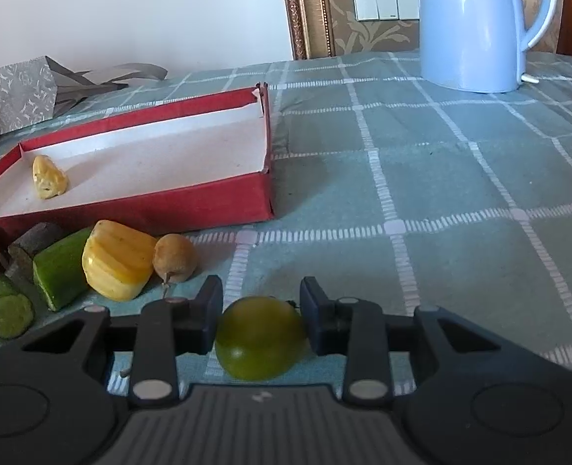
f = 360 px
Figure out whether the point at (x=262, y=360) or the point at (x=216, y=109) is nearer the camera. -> the point at (x=262, y=360)
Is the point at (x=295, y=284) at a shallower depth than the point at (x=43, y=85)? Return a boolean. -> true
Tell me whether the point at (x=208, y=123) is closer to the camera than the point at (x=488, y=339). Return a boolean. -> false
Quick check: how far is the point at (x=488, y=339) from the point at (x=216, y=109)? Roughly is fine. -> 36 cm
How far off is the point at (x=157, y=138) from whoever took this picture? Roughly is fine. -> 37 cm
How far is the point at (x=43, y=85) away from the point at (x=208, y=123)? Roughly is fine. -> 39 cm
